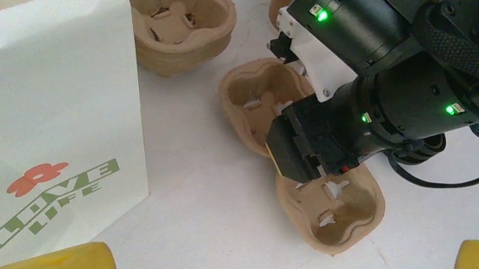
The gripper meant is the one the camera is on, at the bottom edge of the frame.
I'm aiming for the white bag at <61, 97>: left or right from here?
left
Estimate the vertical offset, in the end effector's frame, from the end-effector axis to the white bag at <61, 97>.
up: 3.3 centimeters
Give the depth of the white bag at <61, 97> relative to the camera.
approximately 11.5 centimeters
